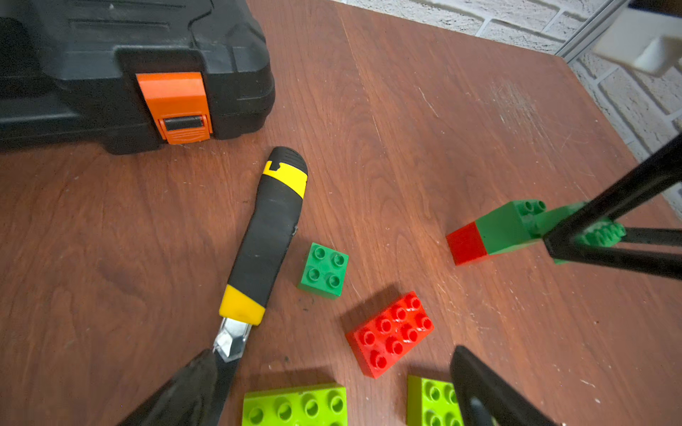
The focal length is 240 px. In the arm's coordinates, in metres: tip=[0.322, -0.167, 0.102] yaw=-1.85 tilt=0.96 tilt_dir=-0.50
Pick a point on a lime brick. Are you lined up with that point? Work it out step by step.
Lime brick: at (295, 405)
Going straight down, the gripper lands at: (300, 350)
Gap right in the image: about -0.005 m
Gap up in the image: about -0.027 m
Image right, in the arm's axes = (cos(yaw), sin(yaw)) = (cos(-1.85), sin(-1.85)) = (-0.276, -0.961)
Image up, in the arm's axes = (-sin(yaw), cos(yaw)) = (0.961, -0.276)
Move = gap right * image right + gap up * image up = -0.005 * (-0.276, -0.961) + (-0.027) * (0.961, -0.276) = (-0.025, 0.012) m
Target = tip + move = (0.322, -0.167) + (-0.025, 0.012) = (0.297, -0.155) m
Distance to move = sqrt((-0.025)^2 + 0.012^2) = 0.028 m
Lined up (within 0.02 m)? 0.028 >= 0.02, so no
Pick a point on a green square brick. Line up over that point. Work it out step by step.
Green square brick: at (324, 268)
Going straight down, the gripper lands at: (300, 350)
Gap right in the image: about 0.012 m
Gap up in the image: about 0.051 m
Image right, in the arm's axes = (cos(yaw), sin(yaw)) = (cos(-1.85), sin(-1.85)) = (-0.276, -0.961)
Image up, in the arm's axes = (-sin(yaw), cos(yaw)) = (0.961, -0.276)
Move = gap right * image right + gap up * image up = 0.012 * (-0.276, -0.961) + 0.051 * (0.961, -0.276) = (0.046, -0.026) m
Target = tip + move = (0.322, -0.167) + (0.046, -0.026) = (0.368, -0.193) m
Distance to move = sqrt(0.046^2 + (-0.026)^2) = 0.053 m
Lined up to begin with (within 0.02 m)? 0.053 >= 0.02, so no
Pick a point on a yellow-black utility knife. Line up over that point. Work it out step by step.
Yellow-black utility knife: at (265, 236)
Going straight down, the gripper lands at: (300, 350)
Gap right in the image: about -0.033 m
Gap up in the image: about 0.072 m
Image right, in the arm's axes = (cos(yaw), sin(yaw)) = (cos(-1.85), sin(-1.85)) = (-0.276, -0.961)
Image up, in the arm's axes = (-sin(yaw), cos(yaw)) = (0.961, -0.276)
Move = gap right * image right + gap up * image up = -0.033 * (-0.276, -0.961) + 0.072 * (0.961, -0.276) = (0.078, 0.012) m
Target = tip + move = (0.322, -0.167) + (0.078, 0.012) = (0.400, -0.155) m
Distance to move = sqrt(0.078^2 + 0.012^2) = 0.079 m
Lined up to begin with (within 0.02 m)? 0.079 >= 0.02, so no
